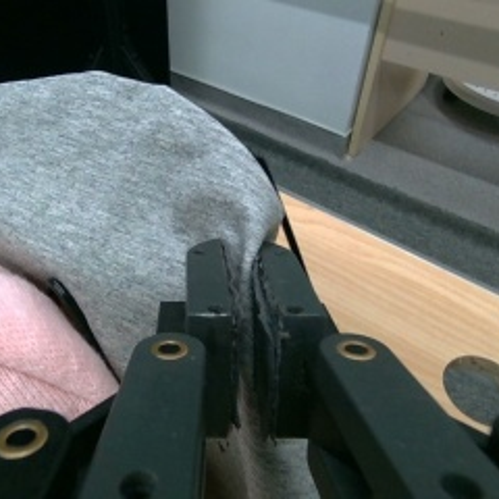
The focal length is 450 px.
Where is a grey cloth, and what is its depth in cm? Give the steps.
Pixel: (84, 173)
Endpoints: (32, 274), (183, 100)
Span in the image = sqrt((183 - 32)^2 + (274 - 100)^2) = 230 px
True span: about 6.8 cm
Distance from the camera = focal length * true span / span in the image = 450 * 6.8 / 230 = 13.3 cm
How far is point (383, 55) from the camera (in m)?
1.22
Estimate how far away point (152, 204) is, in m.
0.13
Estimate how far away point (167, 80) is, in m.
1.54
